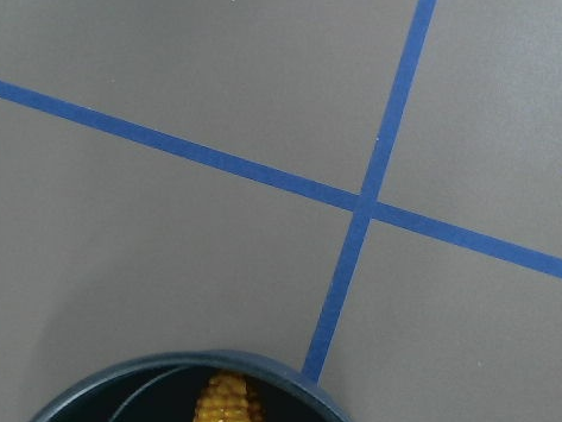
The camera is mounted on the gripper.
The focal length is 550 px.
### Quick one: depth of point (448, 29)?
~31.9 centimetres

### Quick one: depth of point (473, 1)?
~32.0 centimetres

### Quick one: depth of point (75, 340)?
~30.2 centimetres

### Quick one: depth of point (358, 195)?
~30.6 centimetres

